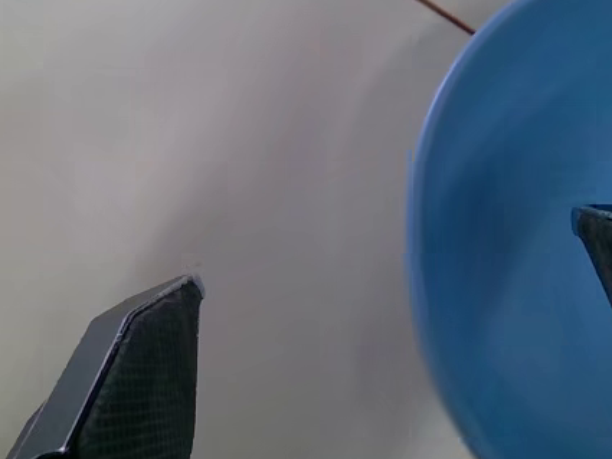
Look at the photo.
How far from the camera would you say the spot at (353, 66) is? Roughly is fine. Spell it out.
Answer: Sixteen centimetres.
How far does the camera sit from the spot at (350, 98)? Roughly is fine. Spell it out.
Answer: Sixteen centimetres.
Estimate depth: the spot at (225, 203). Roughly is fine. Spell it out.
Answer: Fourteen centimetres.
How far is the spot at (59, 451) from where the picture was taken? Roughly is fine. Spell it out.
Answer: Six centimetres.
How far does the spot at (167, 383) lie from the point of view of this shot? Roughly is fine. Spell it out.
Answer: Eight centimetres.
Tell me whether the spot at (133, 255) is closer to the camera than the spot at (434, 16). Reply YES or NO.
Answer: YES.
